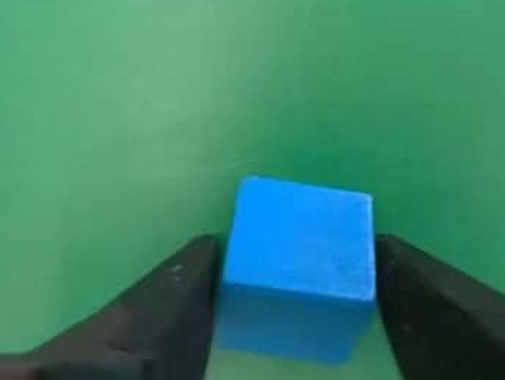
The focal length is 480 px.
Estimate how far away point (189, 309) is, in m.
0.080
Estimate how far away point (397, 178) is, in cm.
11.8
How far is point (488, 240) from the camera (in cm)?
11.9
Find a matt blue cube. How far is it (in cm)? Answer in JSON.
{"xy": [300, 265], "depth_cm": 9.8}
